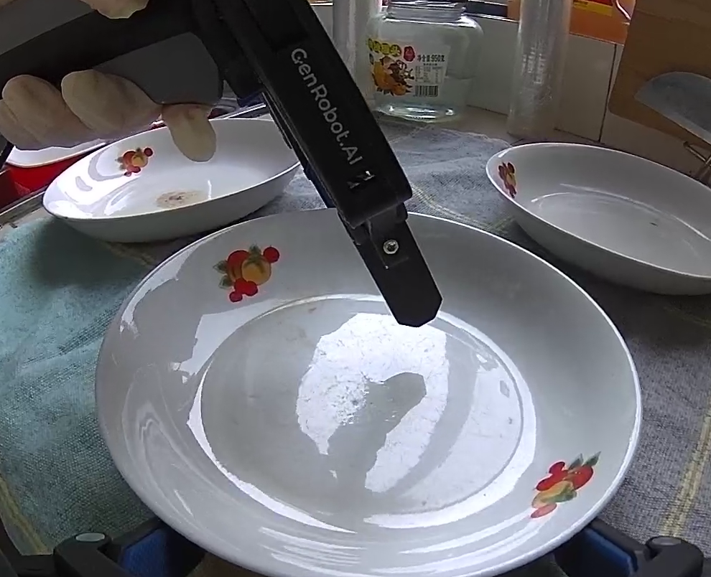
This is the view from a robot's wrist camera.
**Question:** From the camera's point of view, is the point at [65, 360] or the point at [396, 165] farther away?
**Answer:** the point at [65, 360]

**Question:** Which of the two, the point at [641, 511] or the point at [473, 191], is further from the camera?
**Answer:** The point at [473, 191], by depth.

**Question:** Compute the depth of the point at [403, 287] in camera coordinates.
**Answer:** About 16.7 cm.

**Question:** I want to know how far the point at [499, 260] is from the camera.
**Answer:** The camera is 20.3 cm from the point at [499, 260].

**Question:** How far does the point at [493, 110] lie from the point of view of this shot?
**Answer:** Somewhere near 56.3 cm.

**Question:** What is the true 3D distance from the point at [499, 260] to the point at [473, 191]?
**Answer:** Around 16.5 cm, point to point.

